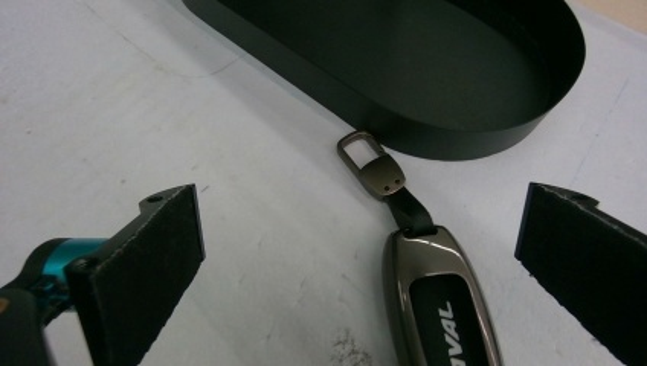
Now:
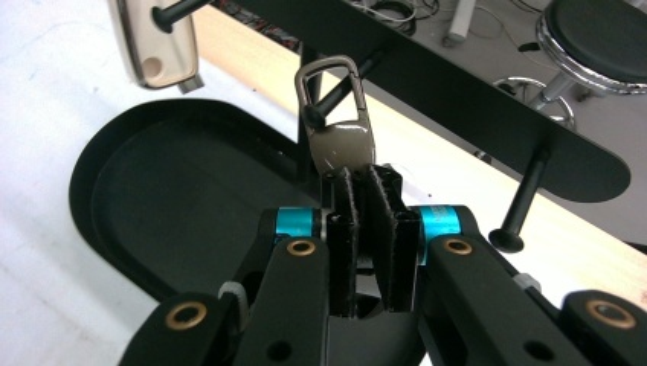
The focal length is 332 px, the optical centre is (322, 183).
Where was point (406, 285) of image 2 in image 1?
on the gripper
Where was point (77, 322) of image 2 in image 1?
[153, 57]
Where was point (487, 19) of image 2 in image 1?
out of view
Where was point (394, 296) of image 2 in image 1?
on the gripper
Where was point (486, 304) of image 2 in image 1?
on the gripper
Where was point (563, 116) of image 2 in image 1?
out of view
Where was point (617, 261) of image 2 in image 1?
out of view
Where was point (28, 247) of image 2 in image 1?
out of view
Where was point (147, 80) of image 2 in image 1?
out of view
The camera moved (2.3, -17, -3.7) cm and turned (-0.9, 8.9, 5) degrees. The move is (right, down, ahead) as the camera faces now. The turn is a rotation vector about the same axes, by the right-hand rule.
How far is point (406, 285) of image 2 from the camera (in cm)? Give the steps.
Same point in image 1: it moves with the camera, so can't triangulate
Estimated depth ≈ 8.2 cm
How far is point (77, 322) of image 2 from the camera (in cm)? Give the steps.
Same point in image 1: (153, 57)
Lens distortion: small
Corrected for the turn = (153, 57) rotated by (0.9, -8.9, -5) degrees = (68, 57)
Parallax in y = 57 − 322 = -265 px
Pixels from centre = 57 − 183 = -126 px
Depth = (focal length × move down − pixels from centre × move ahead) / parallax = (332 × (-17) − (-126) × (-3.7)) / (-265) = (-5644 − 466.2) / (-265) = -6110.2 / (-265) = 23.1 cm
